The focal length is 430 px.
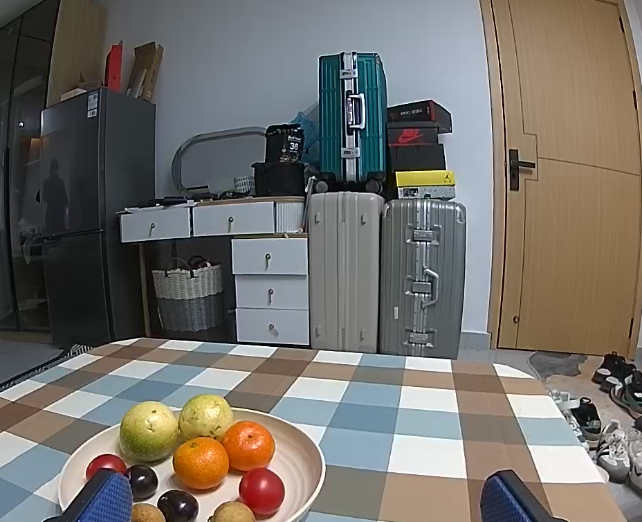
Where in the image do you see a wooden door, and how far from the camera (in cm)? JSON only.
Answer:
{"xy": [571, 174], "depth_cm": 246.9}

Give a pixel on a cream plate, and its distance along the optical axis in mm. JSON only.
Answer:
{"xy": [301, 466], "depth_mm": 323}

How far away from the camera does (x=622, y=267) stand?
96.26 inches

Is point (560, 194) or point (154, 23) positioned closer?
point (560, 194)

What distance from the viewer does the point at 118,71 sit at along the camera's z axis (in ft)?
10.166

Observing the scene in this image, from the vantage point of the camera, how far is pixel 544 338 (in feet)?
8.424

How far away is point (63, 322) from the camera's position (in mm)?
2704

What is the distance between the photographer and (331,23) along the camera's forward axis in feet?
8.960

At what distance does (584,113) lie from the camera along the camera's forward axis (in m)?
2.421

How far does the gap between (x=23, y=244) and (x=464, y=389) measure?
3.611 meters

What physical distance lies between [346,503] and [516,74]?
2.967 m

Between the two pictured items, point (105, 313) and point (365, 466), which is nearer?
point (365, 466)

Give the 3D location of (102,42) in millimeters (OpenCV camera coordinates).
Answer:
(-1950, -2173, 3228)

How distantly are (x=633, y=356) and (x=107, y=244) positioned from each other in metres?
3.725

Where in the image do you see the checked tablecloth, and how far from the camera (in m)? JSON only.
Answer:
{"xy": [396, 430], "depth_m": 0.412}

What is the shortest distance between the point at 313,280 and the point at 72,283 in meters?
1.775

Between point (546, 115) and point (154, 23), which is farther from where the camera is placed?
point (154, 23)

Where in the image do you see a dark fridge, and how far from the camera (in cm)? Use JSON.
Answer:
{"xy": [93, 209], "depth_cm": 256.5}

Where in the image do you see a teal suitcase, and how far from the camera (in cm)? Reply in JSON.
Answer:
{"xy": [351, 115], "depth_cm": 203.8}

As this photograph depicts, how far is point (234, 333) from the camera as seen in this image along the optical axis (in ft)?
8.008

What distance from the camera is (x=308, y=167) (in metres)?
2.275

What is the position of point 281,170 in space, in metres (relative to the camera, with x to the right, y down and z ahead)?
(-0.206, -0.487, 2.234)

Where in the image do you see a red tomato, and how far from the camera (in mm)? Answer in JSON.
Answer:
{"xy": [261, 490], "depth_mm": 262}
